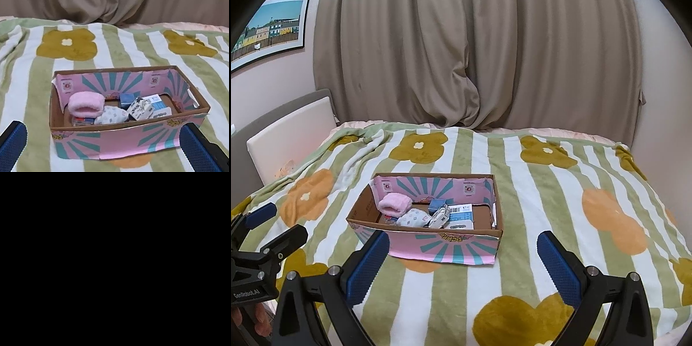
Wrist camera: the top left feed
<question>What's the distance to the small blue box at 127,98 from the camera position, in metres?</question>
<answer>Roughly 0.471m from the viewpoint.</answer>
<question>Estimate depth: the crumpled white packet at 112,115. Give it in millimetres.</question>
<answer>It's roughly 413mm from the lens.</answer>
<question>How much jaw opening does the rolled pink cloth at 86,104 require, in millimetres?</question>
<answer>About 83mm across.</answer>
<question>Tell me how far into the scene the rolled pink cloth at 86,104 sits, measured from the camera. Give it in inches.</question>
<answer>Maybe 15.8in.</answer>
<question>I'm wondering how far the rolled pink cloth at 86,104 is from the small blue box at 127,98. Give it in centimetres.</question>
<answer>Around 12.2cm, point to point.</answer>
